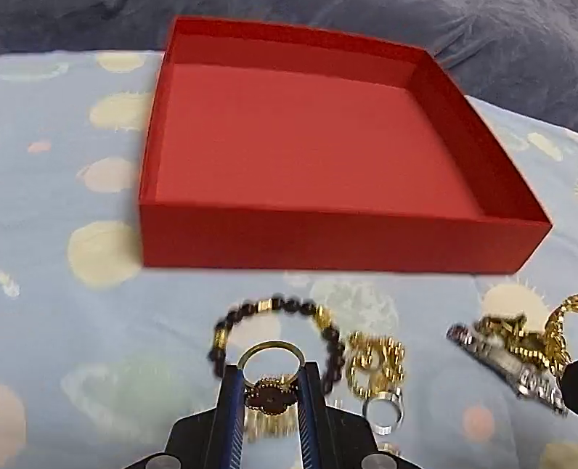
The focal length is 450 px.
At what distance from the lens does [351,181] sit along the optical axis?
31.4 centimetres

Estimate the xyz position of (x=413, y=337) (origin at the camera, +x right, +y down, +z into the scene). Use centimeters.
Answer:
(6.8, 5.5, 23.4)

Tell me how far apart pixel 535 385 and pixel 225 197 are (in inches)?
8.66

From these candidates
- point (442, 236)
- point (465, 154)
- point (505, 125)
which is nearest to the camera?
point (442, 236)

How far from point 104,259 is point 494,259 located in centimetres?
23.2

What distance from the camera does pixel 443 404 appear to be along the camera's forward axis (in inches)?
8.22

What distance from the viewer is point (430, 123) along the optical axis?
0.396 meters

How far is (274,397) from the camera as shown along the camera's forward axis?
133 millimetres

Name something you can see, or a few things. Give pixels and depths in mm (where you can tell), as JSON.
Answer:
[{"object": "gold ring", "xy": [270, 363]}, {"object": "red box", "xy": [330, 160], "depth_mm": 326}]

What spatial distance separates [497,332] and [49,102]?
36.7 cm

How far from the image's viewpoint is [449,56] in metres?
0.842

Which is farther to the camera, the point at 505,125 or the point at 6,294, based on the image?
the point at 505,125

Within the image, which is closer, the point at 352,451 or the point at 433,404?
the point at 352,451

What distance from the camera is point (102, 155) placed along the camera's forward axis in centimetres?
28.6

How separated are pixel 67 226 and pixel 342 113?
24.0 centimetres

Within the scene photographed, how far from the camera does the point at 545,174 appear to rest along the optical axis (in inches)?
15.43

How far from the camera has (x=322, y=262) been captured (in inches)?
9.56

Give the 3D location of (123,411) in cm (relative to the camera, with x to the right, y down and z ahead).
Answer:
(-7.2, 7.6, 17.6)
